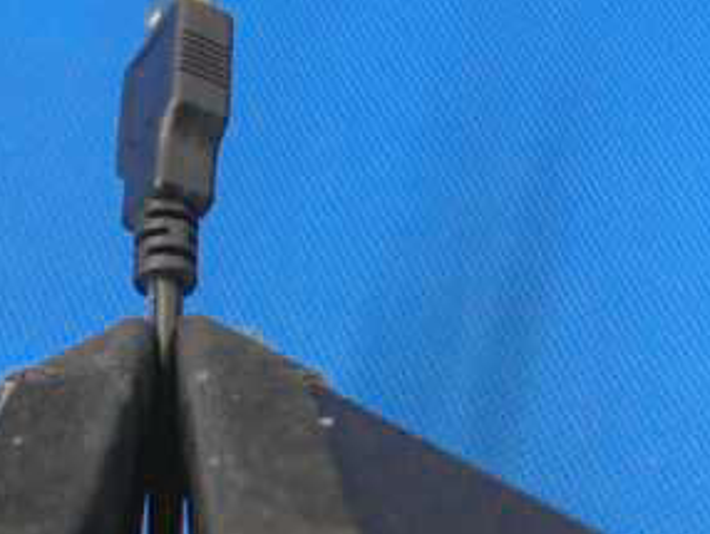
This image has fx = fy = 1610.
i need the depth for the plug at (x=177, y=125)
Depth: 14.9 cm.
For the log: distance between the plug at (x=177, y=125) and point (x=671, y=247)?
It's about 11.9 cm.
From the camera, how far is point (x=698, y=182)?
Somewhere near 25.5 cm.
